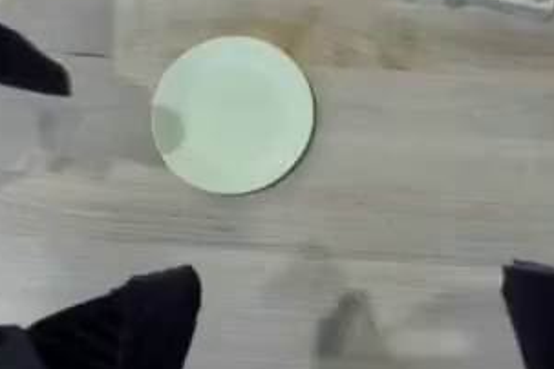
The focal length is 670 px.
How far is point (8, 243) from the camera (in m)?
0.47
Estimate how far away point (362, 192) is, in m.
0.46
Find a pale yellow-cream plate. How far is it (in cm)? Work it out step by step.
Location: (234, 95)
Edges: (152, 115), (313, 115)
Size in pixels = 313 - 152 = 161 px
Actual size ≈ 11.6 cm
Depth = focal length × actual size / size in pixels = 670 × 11.6 / 161 = 48.3 cm
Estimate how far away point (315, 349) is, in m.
0.45
